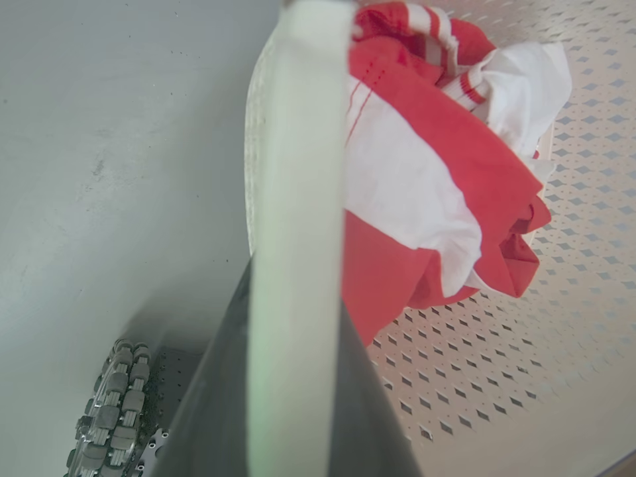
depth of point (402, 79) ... 14cm.
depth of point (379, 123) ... 14cm.
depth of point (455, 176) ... 16cm.
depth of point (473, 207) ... 17cm.
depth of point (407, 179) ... 15cm.
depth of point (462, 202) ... 16cm.
